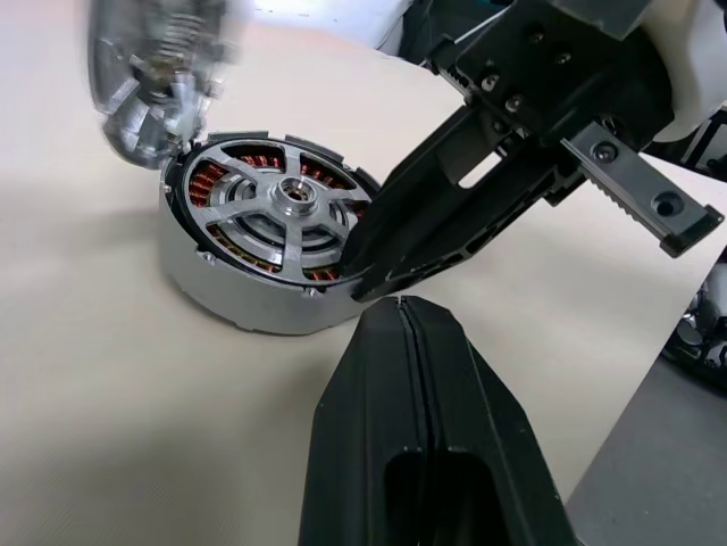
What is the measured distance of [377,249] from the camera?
0.502ft

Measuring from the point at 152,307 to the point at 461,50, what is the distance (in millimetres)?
129

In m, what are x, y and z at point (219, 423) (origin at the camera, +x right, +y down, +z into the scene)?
(-0.037, 0.040, 0.118)

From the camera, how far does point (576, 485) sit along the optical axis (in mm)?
132

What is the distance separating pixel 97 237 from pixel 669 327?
260 mm

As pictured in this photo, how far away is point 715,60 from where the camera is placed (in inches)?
4.52

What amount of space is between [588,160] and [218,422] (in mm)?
121

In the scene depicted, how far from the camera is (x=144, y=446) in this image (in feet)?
0.356

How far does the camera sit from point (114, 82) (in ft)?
0.414

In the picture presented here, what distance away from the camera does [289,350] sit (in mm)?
148

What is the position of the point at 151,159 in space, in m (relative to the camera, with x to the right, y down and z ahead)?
(-0.068, -0.037, 0.147)

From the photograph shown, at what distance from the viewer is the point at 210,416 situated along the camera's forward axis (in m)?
0.119

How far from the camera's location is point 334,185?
7.64 inches

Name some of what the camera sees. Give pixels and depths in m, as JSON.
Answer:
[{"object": "round motor housing", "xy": [228, 286], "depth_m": 0.141}, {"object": "silver-grey metal lid", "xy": [153, 68], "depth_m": 0.128}]

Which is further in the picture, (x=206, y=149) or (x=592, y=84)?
(x=206, y=149)

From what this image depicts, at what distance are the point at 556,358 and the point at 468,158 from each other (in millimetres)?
86

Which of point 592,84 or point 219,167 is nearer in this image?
point 592,84

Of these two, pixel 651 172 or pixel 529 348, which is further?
pixel 529 348
